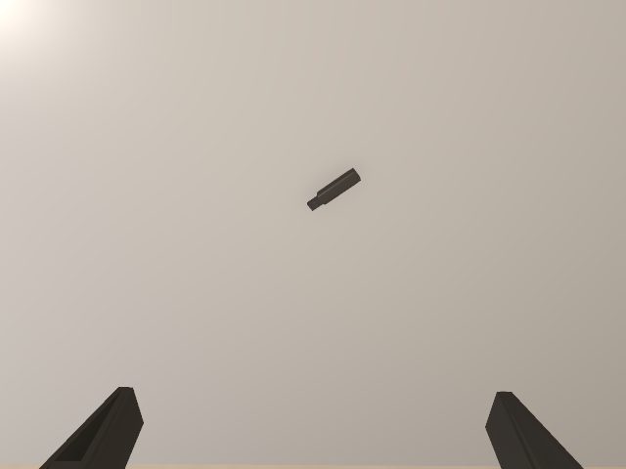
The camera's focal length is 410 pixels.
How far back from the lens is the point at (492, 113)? Around 0.318 metres.
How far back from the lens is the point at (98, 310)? Around 0.432 metres.
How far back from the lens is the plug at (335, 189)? Around 0.343 metres.
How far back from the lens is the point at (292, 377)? Around 0.470 metres.
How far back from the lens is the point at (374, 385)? Around 0.471 metres.
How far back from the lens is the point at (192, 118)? Around 0.329 metres.
